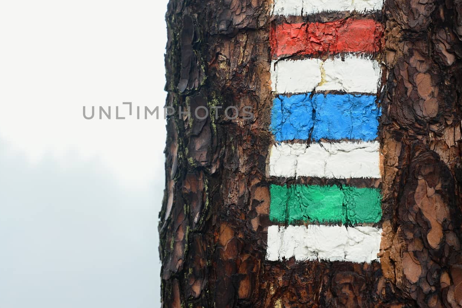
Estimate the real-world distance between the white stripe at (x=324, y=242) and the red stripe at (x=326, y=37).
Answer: roughly 18.2 cm
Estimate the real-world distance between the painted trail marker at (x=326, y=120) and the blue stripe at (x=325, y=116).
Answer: roughly 0.4 cm
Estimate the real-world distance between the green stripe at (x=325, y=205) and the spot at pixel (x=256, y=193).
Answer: roughly 6.1 cm
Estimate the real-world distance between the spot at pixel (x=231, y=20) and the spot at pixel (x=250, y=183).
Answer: roughly 14.8 cm
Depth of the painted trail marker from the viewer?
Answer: roughly 58.7 cm
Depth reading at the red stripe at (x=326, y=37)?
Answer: roughly 58.7 cm
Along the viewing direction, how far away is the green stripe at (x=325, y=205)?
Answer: roughly 58.9 cm
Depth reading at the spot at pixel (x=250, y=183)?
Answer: roughly 59.8 cm
